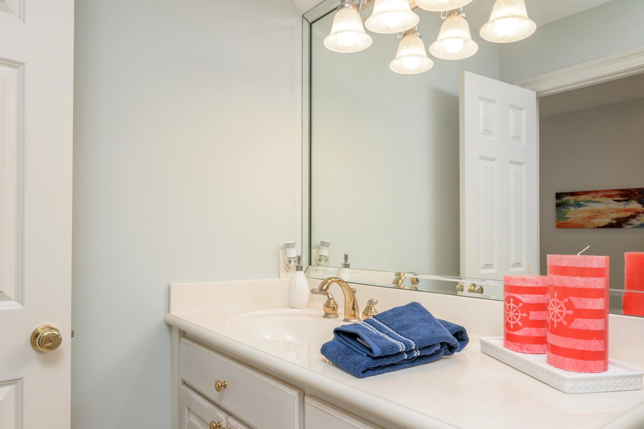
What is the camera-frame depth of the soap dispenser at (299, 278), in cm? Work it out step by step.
Opposite edges: (299, 255), (298, 308)
True size across the view ~ 20.1 cm
Size in pixels = sqrt((299 - 298)**2 + (308 - 255)**2) = 53 px
Focal length ~ 440 px
Distance = focal length * true size / size in pixels = 440 * 20.1 / 53 = 166.9 cm
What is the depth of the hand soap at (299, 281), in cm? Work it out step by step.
Opposite edges: (299, 255), (298, 308)
True size across the view ~ 19.9 cm
Size in pixels = sqrt((299 - 298)**2 + (308 - 255)**2) = 53 px
Distance = focal length * true size / size in pixels = 440 * 19.9 / 53 = 165.2 cm
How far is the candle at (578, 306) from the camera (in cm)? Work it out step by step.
Opposite edges: (578, 254), (577, 371)
True size across the view ~ 22.0 cm
Size in pixels = sqrt((578 - 577)**2 + (371 - 254)**2) = 117 px
Distance = focal length * true size / size in pixels = 440 * 22.0 / 117 = 82.7 cm
